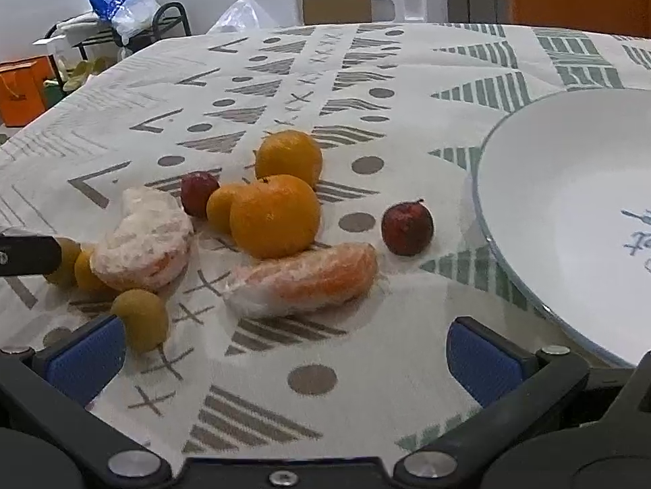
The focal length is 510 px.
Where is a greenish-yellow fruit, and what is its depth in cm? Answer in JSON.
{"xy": [142, 318], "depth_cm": 20.3}
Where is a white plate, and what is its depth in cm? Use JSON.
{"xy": [600, 185], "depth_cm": 23.0}
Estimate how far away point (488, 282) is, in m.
0.202
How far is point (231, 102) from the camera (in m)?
0.397
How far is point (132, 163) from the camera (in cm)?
32.9
